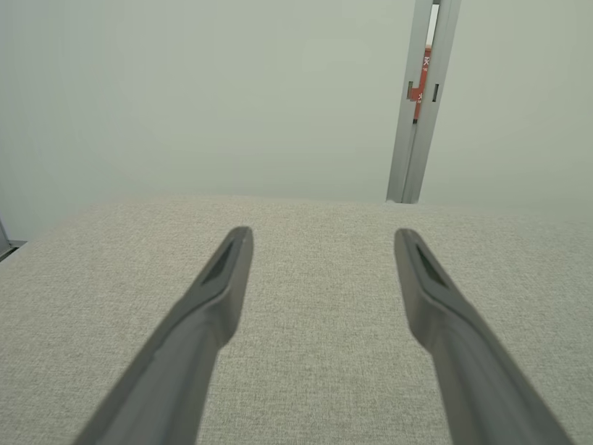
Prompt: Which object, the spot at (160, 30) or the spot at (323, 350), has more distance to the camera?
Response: The spot at (160, 30).

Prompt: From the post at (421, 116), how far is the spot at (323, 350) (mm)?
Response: 615 mm.

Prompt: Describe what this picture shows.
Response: Two grey gripper fingers reach over an empty, speckled grey-beige surface, with a pale wall or panel behind it and a metal post with something red showing through its gap.

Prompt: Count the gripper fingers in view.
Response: There are two gripper fingers.

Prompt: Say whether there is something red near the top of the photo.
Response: Yes, something red is visible near the top.

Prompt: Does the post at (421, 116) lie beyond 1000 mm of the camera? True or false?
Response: False.

